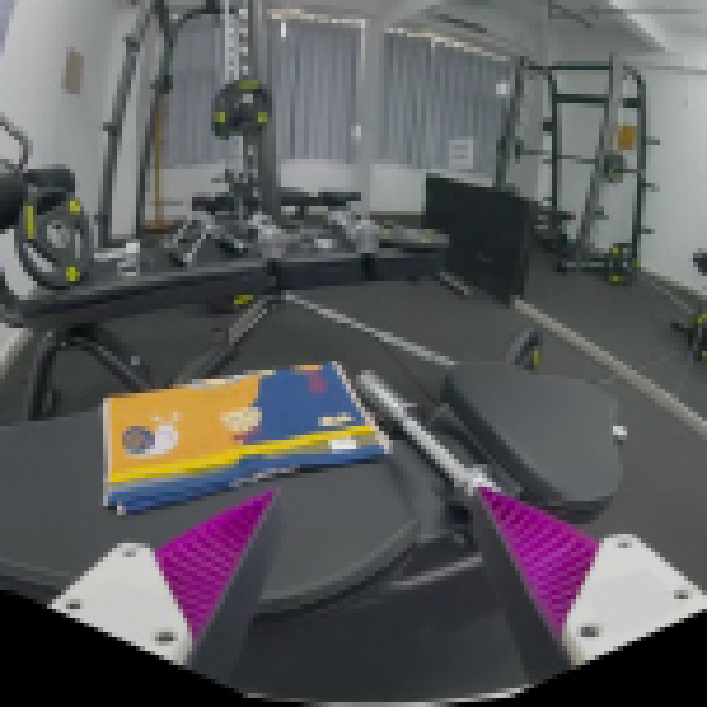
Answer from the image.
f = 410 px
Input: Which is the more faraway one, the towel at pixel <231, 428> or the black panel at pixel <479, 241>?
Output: The black panel.
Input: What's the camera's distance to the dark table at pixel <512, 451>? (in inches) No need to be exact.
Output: 20 in.
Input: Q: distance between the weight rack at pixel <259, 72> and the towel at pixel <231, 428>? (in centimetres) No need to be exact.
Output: 214 cm.
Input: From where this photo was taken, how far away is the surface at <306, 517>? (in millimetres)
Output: 410 mm.
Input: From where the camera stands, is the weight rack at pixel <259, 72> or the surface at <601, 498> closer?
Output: The surface at <601, 498>.
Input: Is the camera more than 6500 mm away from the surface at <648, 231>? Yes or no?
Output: No.
